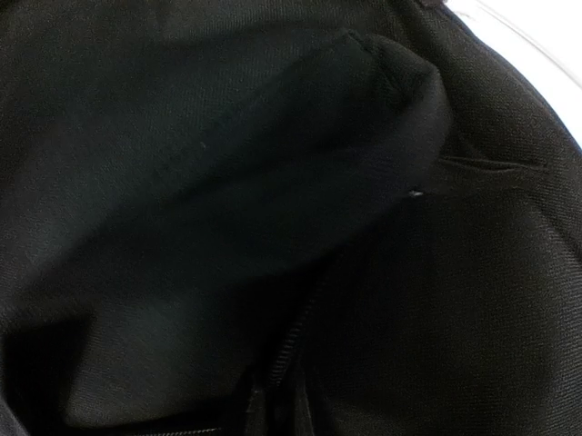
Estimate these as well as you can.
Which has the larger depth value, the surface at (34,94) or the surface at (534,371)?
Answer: The surface at (34,94).
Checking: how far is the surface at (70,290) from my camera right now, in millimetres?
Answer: About 94 mm.
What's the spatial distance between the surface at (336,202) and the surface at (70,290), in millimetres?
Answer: About 103 mm.
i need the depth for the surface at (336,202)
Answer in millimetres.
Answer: About 109 mm.
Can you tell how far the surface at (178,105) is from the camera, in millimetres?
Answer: About 104 mm.
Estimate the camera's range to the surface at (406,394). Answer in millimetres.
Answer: About 95 mm.
